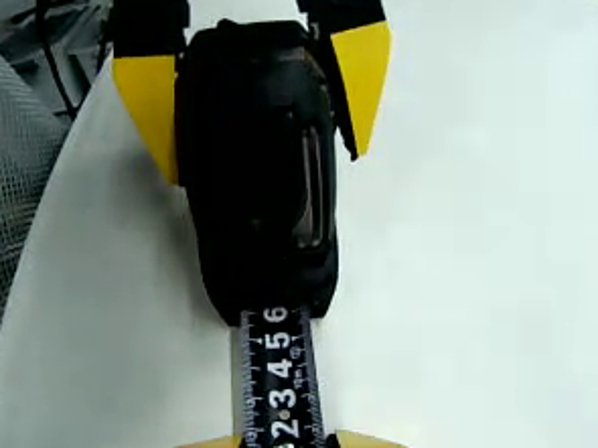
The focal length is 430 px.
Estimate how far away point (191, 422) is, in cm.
13.0
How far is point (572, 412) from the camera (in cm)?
11.9
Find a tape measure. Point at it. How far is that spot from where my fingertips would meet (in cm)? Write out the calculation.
Where the fingertips would meet: at (289, 433), depth ≈ 12.5 cm
Tape measure: at (284, 436), depth ≈ 11.7 cm
Forward = object depth − fingertip depth = 11.7 − 12.5 = -0.8 cm
Right of the fingertips ≈ -0.2 cm
Down from the fingertips ≈ -0.3 cm
Total distance = √(forward² + right² + down²) = √((-0.8)² + (-0.2)² + (-0.3)²) = 0.9 cm
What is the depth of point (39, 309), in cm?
16.1
